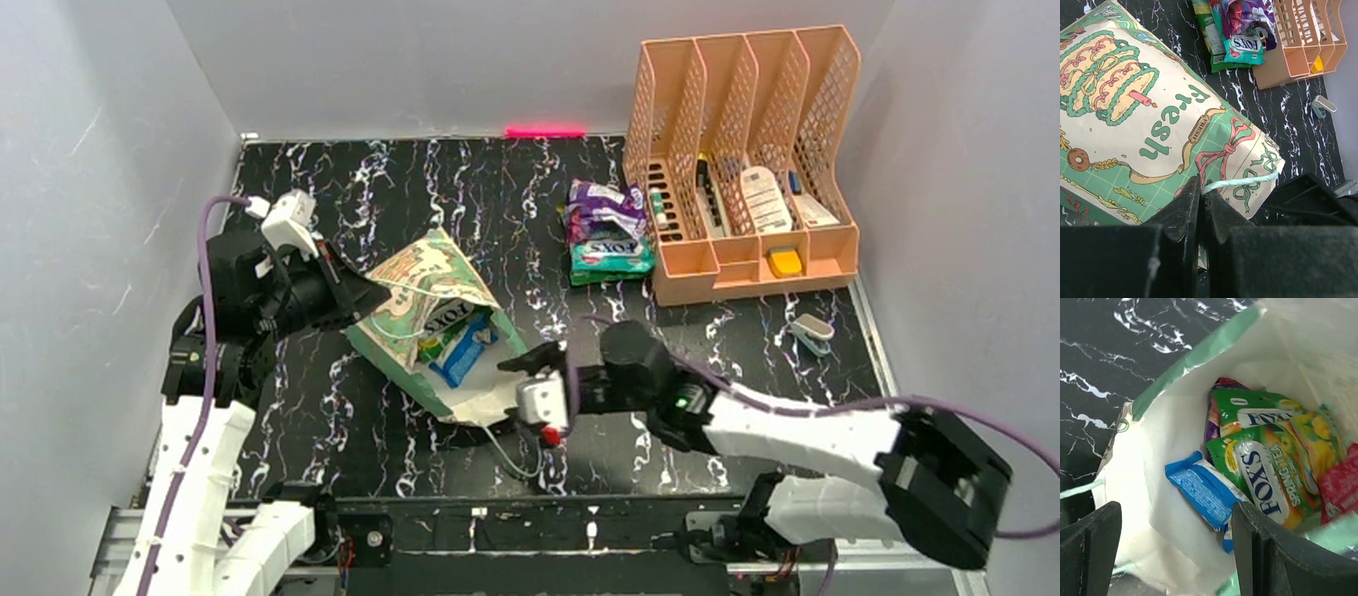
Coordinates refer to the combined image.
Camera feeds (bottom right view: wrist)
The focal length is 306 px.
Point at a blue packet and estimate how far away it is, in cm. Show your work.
Location: (1205, 493)
Edges: (1196, 510), (1231, 483)
Apparent span = √((1231 − 1196)² + (510 − 483)²) = 44 px
True span ≈ 4.6 cm
Distance from the camera = focal length × true span / apparent span = 306 × 4.6 / 44 = 32.0 cm
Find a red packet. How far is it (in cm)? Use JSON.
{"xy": [1352, 485], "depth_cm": 31.1}
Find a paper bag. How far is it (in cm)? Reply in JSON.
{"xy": [1170, 546], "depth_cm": 26.8}
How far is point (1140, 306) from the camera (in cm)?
36.9
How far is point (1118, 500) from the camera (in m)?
0.245
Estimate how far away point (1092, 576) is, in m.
0.105
